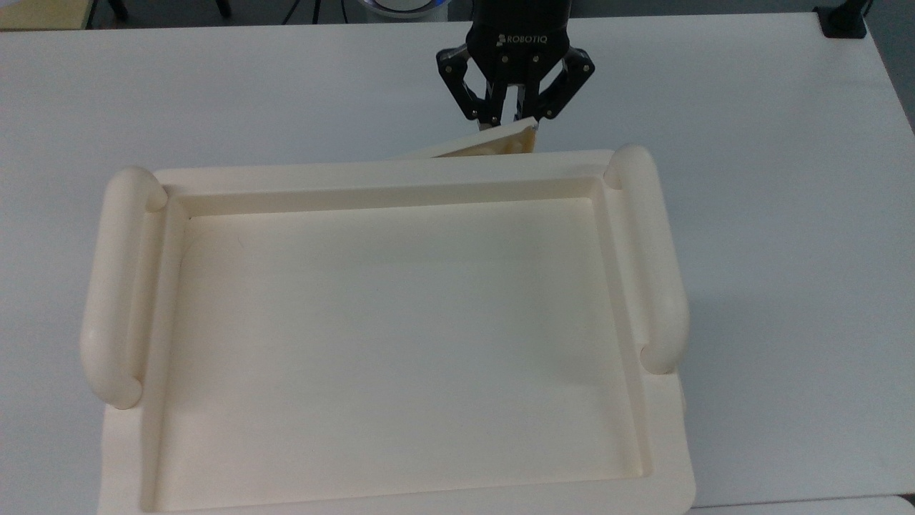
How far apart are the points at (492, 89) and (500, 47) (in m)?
0.04
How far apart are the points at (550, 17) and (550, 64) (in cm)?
5.4
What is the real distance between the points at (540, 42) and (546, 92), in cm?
5.9
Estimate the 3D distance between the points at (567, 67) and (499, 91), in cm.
6.2
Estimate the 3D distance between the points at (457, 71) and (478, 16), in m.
0.05
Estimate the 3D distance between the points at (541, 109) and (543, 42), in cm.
6.2
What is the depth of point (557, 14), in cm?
47.8
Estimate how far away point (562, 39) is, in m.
0.51
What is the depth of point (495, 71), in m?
0.52
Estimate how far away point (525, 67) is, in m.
0.53
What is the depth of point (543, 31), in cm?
48.1
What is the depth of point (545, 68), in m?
0.53
